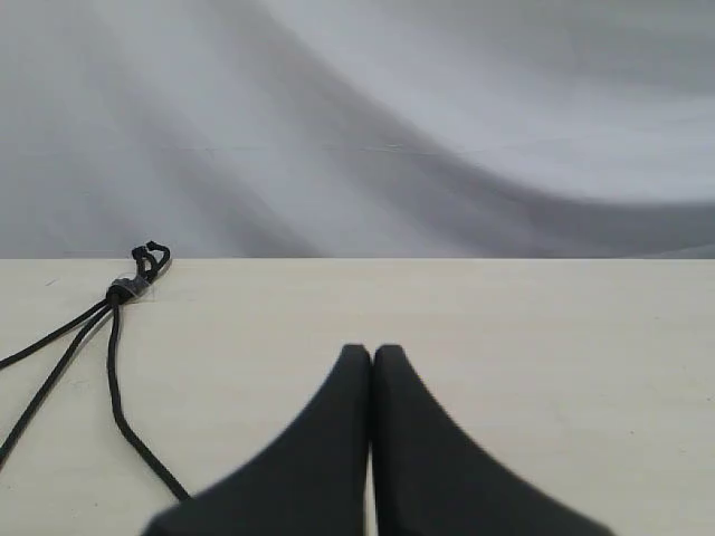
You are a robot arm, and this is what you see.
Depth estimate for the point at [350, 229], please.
roughly 1022 mm
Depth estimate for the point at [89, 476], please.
roughly 383 mm
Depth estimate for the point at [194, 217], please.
roughly 1038 mm
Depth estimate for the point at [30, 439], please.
roughly 418 mm
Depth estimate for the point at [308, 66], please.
roughly 921 mm
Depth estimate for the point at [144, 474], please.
roughly 382 mm
